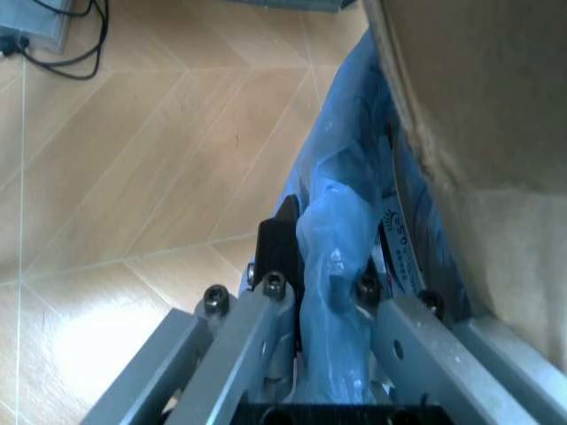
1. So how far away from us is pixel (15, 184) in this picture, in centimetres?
The camera is 60.3 centimetres from pixel (15, 184).
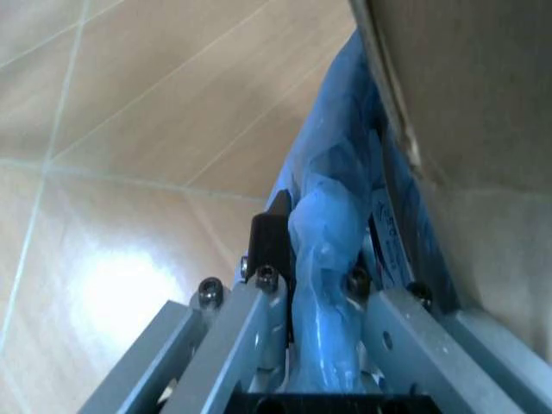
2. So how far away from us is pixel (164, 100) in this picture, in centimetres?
The camera is 42.9 centimetres from pixel (164, 100).
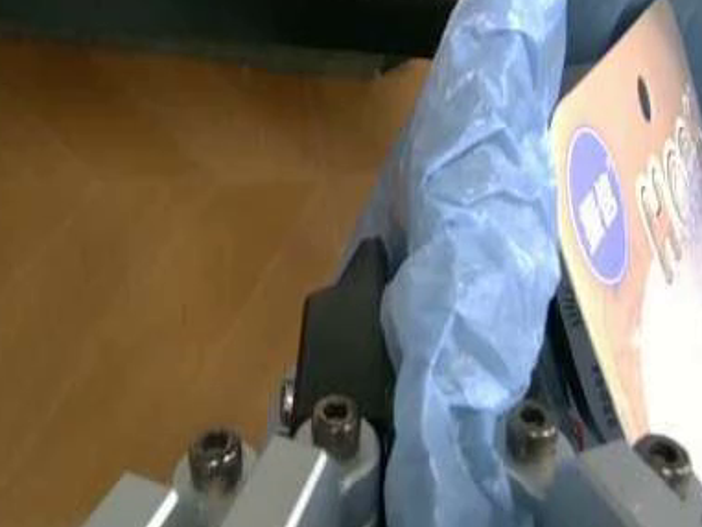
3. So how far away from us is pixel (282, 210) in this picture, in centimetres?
The camera is 101.3 centimetres from pixel (282, 210).
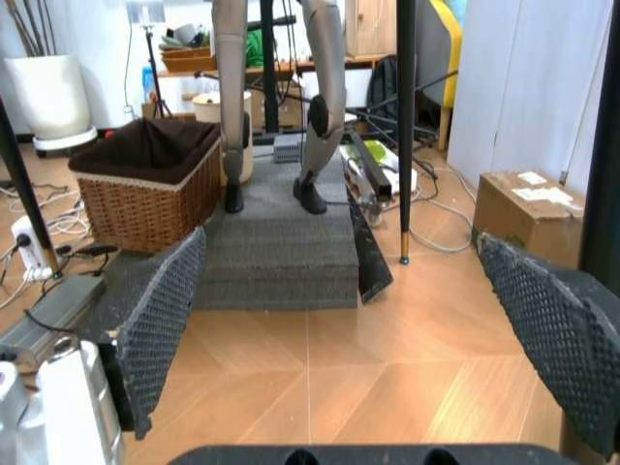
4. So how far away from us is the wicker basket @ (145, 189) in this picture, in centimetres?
The camera is 86.0 centimetres from the wicker basket @ (145, 189).
